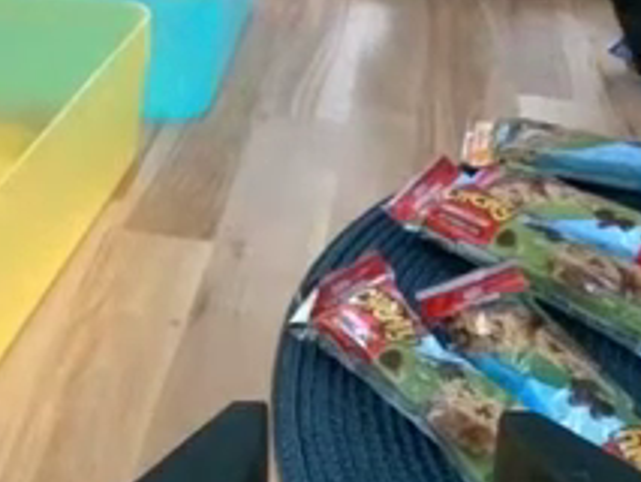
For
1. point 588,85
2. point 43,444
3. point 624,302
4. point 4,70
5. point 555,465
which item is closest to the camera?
point 555,465

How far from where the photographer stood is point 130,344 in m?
0.356

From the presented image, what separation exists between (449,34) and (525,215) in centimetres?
24.7

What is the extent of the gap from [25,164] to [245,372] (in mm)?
105

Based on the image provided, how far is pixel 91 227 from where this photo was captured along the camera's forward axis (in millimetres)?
420

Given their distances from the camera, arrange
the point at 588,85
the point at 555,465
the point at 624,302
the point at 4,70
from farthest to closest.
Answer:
the point at 588,85 → the point at 4,70 → the point at 624,302 → the point at 555,465

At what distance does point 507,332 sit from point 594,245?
0.072 m

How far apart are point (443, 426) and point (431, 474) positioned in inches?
0.62

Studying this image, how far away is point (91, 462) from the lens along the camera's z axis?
1.013 feet

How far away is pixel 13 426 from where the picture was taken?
31.9cm

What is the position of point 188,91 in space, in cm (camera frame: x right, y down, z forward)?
(-6.6, -7.4, 49.2)

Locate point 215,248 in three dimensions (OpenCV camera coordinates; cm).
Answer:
(-4.4, 0.4, 41.2)

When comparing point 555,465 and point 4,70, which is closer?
point 555,465

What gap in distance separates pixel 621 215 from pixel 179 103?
0.223m

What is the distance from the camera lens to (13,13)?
1.452ft

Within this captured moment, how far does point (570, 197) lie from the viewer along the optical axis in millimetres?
415

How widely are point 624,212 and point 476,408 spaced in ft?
0.460

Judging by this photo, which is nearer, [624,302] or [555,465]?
[555,465]

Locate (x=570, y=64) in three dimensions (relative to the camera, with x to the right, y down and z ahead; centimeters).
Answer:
(14.9, -10.5, 58.9)

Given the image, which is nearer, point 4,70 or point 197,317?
point 197,317

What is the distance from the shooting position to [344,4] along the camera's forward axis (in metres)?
0.648

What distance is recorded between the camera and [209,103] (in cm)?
51.3

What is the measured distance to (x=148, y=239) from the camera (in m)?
0.413
